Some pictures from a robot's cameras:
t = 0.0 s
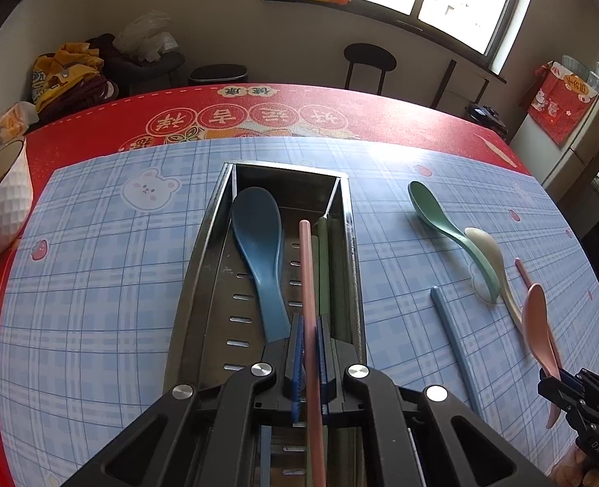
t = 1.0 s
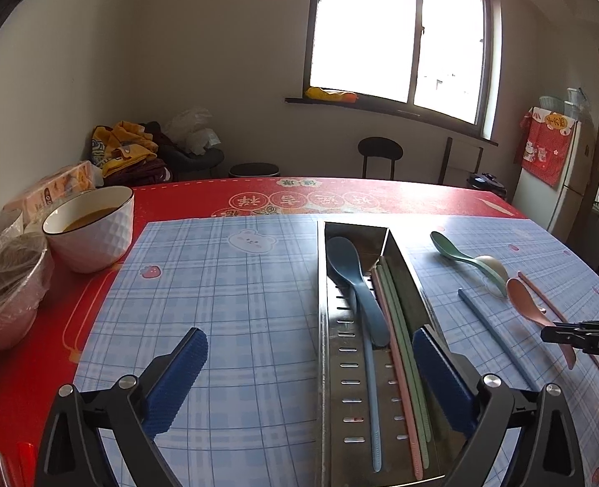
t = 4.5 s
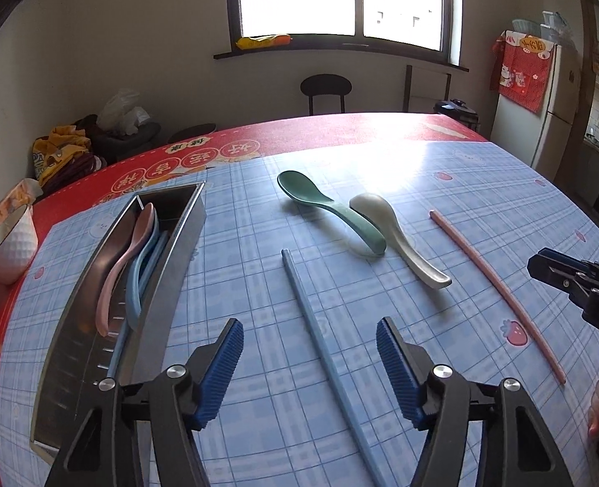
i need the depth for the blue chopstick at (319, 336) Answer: ~16.2 centimeters.
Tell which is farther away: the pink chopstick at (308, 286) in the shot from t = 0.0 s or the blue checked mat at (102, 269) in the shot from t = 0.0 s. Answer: The blue checked mat.
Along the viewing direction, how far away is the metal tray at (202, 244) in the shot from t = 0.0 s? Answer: ~13.9 centimeters.
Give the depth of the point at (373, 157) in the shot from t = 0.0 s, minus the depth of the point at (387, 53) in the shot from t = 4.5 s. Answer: -76.0 centimeters.
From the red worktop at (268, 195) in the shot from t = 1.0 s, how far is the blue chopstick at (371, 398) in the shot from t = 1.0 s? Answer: ~40.3 centimeters.
